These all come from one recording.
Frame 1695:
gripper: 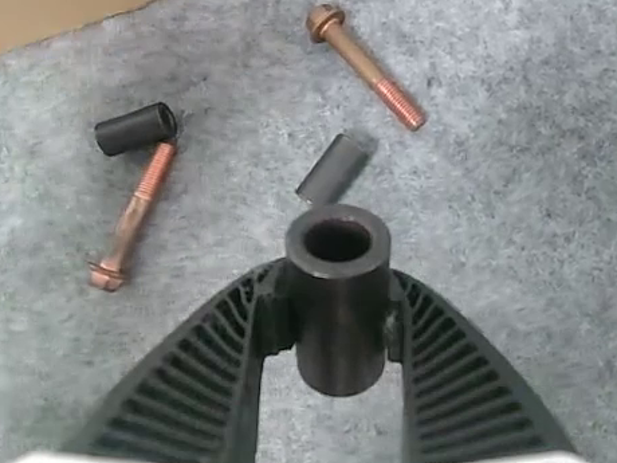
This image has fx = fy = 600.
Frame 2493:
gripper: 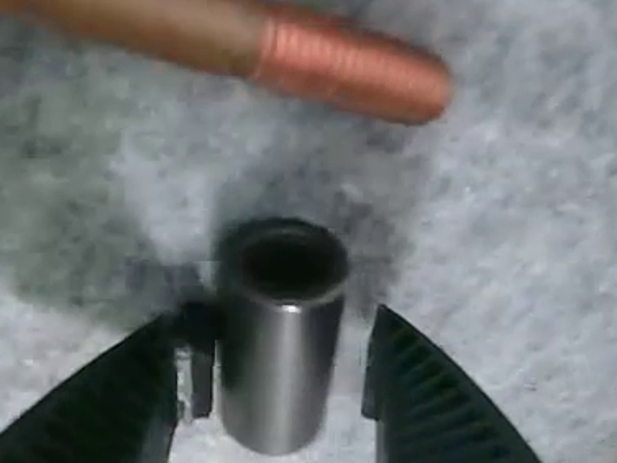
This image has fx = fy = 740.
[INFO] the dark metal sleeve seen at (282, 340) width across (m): 0.017
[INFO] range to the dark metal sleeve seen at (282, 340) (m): 0.098
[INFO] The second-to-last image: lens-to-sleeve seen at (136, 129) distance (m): 0.290
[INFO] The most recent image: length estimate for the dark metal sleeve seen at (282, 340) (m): 0.036
